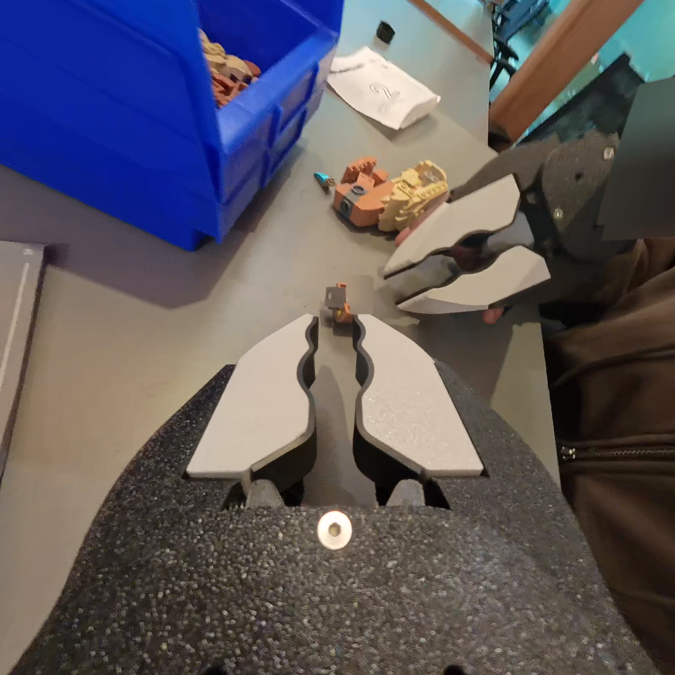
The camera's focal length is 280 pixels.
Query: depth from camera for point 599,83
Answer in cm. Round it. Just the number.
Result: 112
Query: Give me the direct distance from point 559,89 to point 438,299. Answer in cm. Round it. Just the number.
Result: 167
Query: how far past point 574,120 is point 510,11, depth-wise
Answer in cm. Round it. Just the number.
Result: 201
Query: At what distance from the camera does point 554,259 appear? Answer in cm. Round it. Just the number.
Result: 17
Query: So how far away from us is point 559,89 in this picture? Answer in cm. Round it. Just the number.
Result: 118
